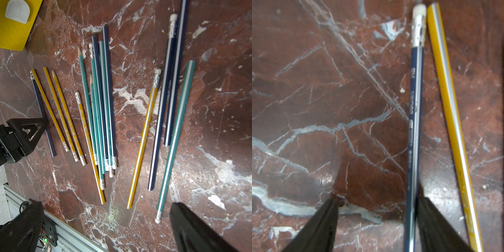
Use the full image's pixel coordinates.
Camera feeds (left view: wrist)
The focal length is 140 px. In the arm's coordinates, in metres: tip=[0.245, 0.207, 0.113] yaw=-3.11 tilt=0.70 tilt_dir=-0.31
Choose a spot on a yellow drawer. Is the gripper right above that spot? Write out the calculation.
Yellow drawer: at (7, 26)
Spot straight below the gripper: (160, 153)
Gap right in the picture ≈ -0.279 m
Gap up in the picture ≈ 0.176 m
Picture right, in the arm's axes = (cos(yaw), sin(yaw)) = (cos(-3.11), sin(-3.11)) = (-1.000, -0.032)
Picture up, in the arm's axes = (-sin(yaw), cos(yaw)) = (0.032, -1.000)
Move = gap right · picture right + gap up · picture up = -0.279 · (-1.000, -0.032) + 0.176 · (0.032, -1.000) = (0.285, -0.167) m
New position = tip + move = (0.245, 0.207) + (0.285, -0.167) = (0.530, 0.040) m
Length of the move = √(0.285² + (-0.167)²) = 0.330 m
Lined up (within 0.02 m)? 0.330 ≥ 0.02, so no
